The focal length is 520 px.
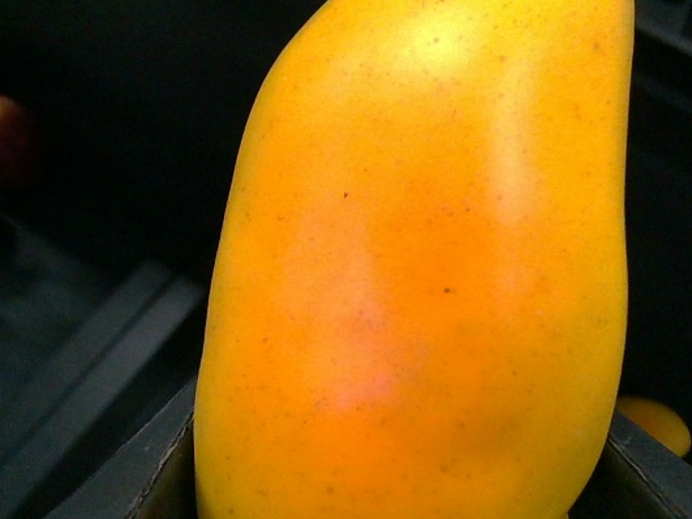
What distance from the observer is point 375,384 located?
0.061 m

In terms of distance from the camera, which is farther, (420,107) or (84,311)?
(84,311)

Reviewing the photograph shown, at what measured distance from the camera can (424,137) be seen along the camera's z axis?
0.209 ft

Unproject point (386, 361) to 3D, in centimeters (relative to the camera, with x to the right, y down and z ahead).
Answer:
(0.5, 1.2, 6.1)

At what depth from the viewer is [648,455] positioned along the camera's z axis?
7.4cm

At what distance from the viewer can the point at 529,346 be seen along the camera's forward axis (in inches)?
2.44

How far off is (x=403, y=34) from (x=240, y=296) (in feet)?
0.132

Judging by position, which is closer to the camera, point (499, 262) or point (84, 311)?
point (499, 262)

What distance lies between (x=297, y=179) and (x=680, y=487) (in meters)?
0.065

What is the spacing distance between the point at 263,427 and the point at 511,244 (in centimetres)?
3.8

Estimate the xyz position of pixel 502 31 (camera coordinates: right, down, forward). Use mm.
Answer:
(20, -29, 66)

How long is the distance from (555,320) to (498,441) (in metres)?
0.016

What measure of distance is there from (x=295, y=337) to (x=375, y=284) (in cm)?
1.2

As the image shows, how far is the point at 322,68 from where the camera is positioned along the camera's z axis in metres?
0.069

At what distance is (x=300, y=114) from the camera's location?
0.068m

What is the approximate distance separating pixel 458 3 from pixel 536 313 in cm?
4.1

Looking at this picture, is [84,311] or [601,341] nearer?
[601,341]

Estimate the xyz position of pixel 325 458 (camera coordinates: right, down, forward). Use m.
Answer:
(-0.002, 0.024, 0.061)

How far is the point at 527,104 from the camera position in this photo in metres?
0.065

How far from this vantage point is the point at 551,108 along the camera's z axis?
2.58 inches

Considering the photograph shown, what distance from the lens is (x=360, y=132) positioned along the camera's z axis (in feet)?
0.213
